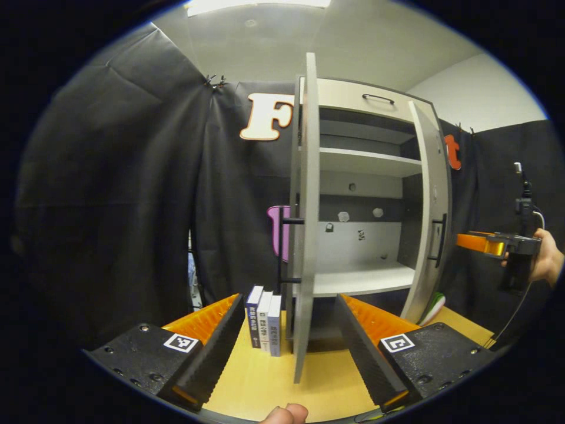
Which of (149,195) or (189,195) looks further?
(189,195)

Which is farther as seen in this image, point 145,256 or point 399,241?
point 399,241

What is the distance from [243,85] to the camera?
0.77 meters

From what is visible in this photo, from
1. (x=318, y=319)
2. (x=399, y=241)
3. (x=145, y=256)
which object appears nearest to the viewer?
(x=145, y=256)

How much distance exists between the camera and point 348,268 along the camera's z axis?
2.217ft

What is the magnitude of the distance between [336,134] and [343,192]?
0.28 m

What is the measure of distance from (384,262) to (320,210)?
399 mm

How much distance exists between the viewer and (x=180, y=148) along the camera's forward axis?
612 mm

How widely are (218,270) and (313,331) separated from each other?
19.88 inches

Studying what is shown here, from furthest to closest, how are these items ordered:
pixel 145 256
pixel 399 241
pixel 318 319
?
pixel 399 241 → pixel 318 319 → pixel 145 256

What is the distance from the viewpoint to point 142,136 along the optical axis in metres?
0.42

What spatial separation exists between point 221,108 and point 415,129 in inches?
34.17

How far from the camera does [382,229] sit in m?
0.72

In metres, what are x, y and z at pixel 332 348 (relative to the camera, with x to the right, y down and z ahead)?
(0.186, 0.595, 0.524)

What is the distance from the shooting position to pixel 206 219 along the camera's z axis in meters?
0.76

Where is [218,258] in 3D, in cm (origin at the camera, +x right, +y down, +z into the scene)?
(-28.8, 23.7, 78.8)

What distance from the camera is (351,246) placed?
0.72 meters

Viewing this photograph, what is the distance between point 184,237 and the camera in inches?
26.65

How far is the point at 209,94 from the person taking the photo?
734 millimetres

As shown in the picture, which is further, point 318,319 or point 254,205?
point 254,205

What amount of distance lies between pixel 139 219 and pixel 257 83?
2.944ft

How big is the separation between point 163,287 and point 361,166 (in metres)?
0.87

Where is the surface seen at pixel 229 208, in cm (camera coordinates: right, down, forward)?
(-23.2, -1.7, 80.5)
